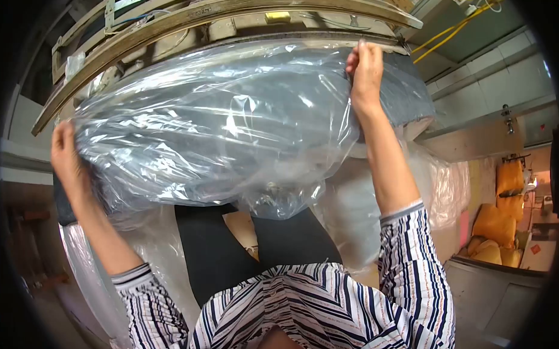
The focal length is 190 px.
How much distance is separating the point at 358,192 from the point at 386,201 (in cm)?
53.7

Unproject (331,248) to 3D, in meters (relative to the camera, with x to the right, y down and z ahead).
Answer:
(0.142, 0.204, 0.471)

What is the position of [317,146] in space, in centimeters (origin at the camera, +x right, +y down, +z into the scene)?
(6.3, -4.6, 30.2)

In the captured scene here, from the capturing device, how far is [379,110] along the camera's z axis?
0.834 feet

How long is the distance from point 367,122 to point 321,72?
0.434 ft

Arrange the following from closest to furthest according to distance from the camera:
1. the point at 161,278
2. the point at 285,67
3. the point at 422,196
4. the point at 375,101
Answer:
the point at 375,101, the point at 285,67, the point at 161,278, the point at 422,196

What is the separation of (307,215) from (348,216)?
46.4cm

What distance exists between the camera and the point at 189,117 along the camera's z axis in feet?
0.846

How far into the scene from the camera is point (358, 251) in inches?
29.80

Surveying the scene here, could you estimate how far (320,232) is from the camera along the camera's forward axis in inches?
18.44

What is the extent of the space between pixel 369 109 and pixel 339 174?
26.33 inches

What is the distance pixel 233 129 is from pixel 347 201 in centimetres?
72.8

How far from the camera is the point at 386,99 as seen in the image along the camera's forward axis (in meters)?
0.326

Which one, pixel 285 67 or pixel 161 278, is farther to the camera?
pixel 161 278

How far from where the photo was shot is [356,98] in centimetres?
26.6

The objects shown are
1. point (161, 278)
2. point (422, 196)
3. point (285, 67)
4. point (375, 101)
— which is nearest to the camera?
point (375, 101)

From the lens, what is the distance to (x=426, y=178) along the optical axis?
31.95 inches

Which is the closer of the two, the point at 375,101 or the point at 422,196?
the point at 375,101

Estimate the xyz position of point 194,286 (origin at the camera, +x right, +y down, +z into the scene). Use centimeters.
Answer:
(-24.2, 31.8, 41.4)

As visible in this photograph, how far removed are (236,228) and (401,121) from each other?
0.880m

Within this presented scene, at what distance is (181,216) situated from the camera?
0.439 metres

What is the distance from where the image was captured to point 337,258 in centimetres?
46.4
